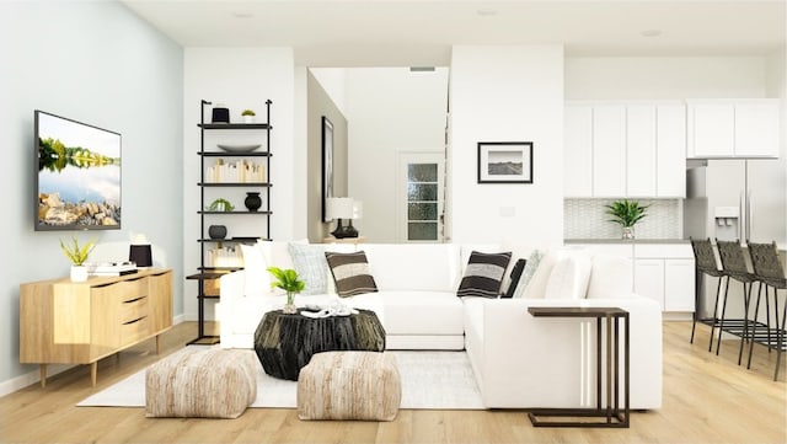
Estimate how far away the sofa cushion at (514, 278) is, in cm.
493.0
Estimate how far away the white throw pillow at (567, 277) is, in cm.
384.4
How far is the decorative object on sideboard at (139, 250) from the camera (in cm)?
527.7
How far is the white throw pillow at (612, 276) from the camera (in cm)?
376.0
